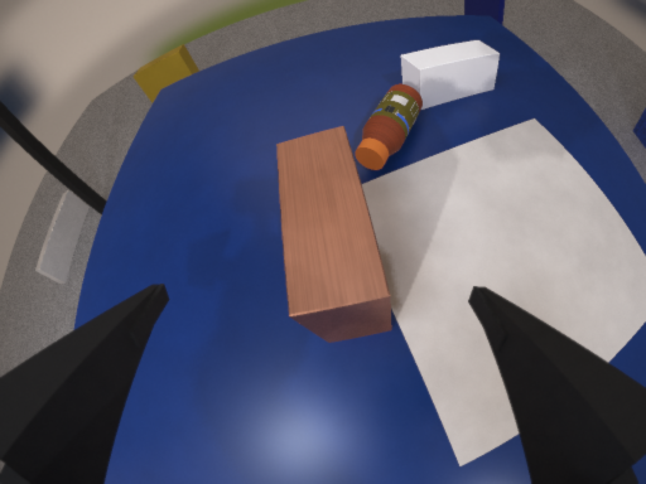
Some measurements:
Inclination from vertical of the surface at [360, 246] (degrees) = 90°
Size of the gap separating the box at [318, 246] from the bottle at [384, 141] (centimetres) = 4 cm
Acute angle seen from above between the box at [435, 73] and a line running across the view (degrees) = 19°
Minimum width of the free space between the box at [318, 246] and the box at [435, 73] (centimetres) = 15 cm
